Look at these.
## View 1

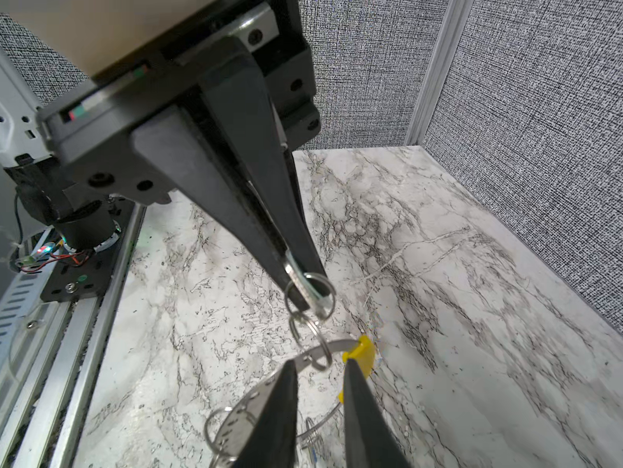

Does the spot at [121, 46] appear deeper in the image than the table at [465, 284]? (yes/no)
No
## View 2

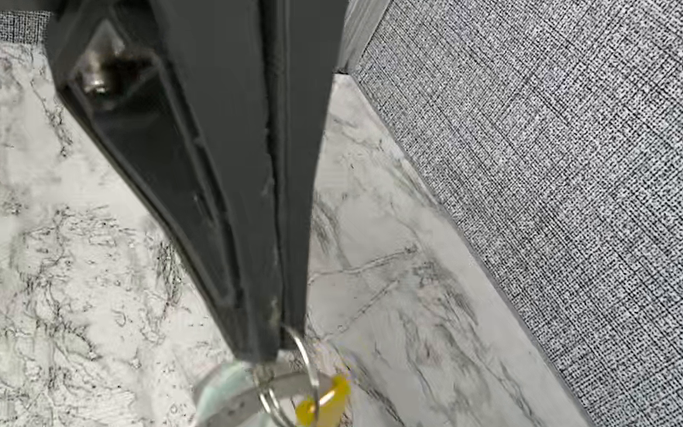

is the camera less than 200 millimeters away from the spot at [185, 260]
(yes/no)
Yes
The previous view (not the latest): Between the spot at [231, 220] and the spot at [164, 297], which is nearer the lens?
The spot at [231, 220]
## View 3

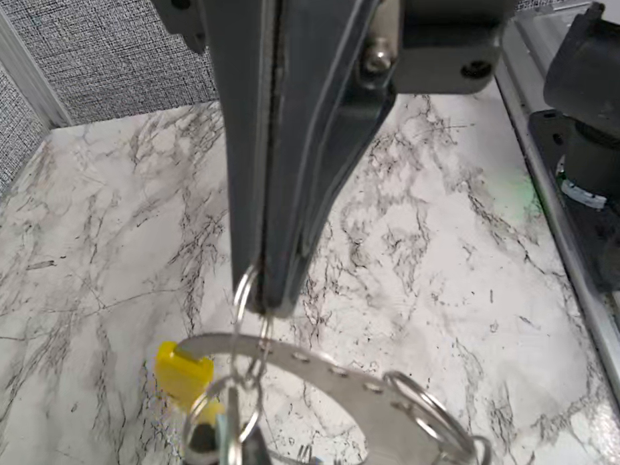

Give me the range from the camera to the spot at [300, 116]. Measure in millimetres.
88 millimeters
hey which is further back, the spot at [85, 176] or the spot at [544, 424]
The spot at [85, 176]
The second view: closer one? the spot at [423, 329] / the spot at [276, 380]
The spot at [276, 380]
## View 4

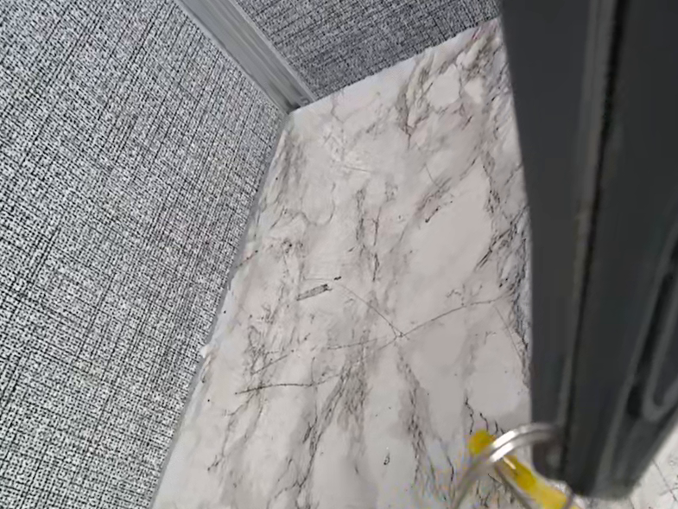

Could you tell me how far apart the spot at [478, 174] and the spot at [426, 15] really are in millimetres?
296 millimeters
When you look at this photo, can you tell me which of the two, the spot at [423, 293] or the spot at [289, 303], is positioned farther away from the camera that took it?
The spot at [289, 303]
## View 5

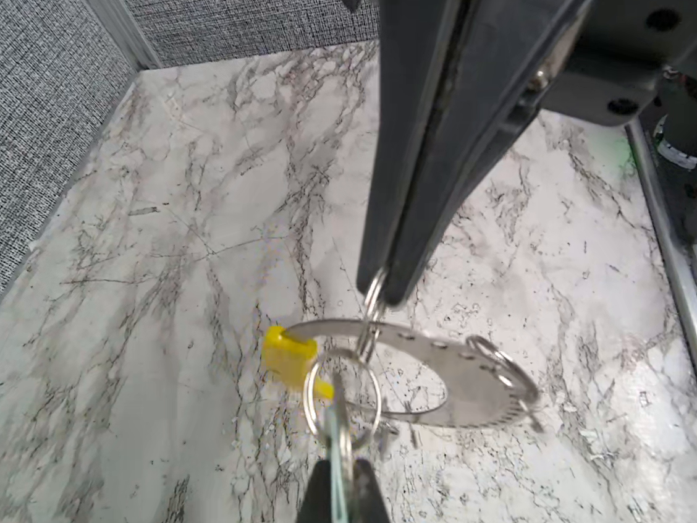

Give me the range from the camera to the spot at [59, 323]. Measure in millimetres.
461 millimeters
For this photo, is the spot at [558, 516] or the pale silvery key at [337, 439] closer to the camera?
The pale silvery key at [337, 439]
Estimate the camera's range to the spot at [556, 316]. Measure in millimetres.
351 millimeters
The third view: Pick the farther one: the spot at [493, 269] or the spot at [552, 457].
The spot at [493, 269]
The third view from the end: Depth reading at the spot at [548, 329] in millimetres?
387 millimeters
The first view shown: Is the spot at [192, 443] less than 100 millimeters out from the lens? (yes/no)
No
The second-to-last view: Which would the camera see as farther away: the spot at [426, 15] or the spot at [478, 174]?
The spot at [426, 15]
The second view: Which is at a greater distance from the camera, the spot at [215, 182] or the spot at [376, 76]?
The spot at [376, 76]
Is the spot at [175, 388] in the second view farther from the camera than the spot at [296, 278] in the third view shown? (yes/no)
Yes
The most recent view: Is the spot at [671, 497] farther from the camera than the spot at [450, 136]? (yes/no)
Yes
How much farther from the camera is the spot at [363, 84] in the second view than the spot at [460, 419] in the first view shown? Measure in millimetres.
595 millimeters
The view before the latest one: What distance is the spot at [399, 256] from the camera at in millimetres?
533 millimeters
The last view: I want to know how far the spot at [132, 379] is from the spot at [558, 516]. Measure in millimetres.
375 millimeters
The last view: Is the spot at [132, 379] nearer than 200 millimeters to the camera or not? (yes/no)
No
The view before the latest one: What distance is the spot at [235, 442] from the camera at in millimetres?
541 millimeters
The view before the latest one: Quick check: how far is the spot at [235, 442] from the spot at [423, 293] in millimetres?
224 millimeters
